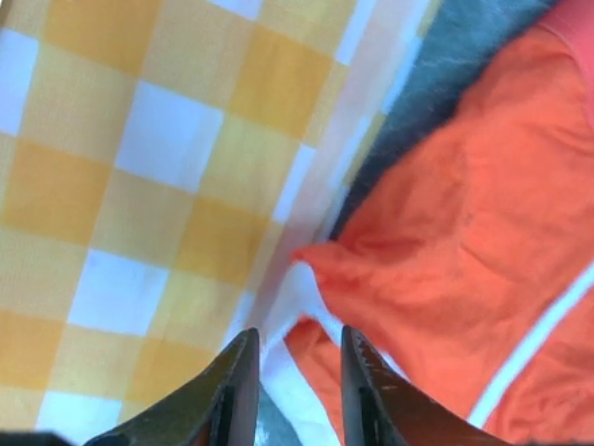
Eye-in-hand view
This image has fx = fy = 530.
1. Horizontally in the image, is the underwear seen at column 532, row 266 on the left or the right of the checkered cloth seen at column 172, row 107?
right
2. Down or up: in the picture, where is the checkered cloth seen at column 172, row 107 compared with the underwear seen at column 532, row 266?
up
3. Is it true that advancing the gripper 10 centimetres would make its fingertips overshoot the underwear seen at column 532, row 266? Return a boolean.
true
4. Is 2.4 centimetres forward too far, in the sense that the gripper's fingertips would go past the checkered cloth seen at column 172, row 107? Return a boolean.
false
